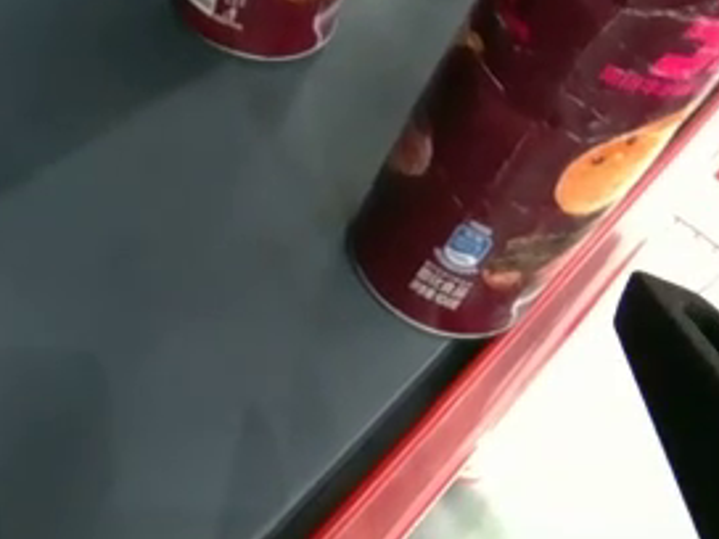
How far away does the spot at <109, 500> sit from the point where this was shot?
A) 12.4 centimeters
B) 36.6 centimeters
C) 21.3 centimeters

C

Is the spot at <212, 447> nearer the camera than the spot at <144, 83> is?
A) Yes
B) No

A

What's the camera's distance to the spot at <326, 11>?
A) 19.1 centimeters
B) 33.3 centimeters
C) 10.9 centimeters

B

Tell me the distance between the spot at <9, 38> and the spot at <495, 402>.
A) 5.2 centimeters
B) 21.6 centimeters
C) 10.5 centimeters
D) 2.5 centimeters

B

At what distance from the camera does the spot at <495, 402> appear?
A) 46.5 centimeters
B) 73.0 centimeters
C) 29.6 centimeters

C

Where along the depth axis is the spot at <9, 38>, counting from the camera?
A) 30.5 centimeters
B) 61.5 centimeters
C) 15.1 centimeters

A

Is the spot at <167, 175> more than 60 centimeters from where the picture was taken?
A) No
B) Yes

A

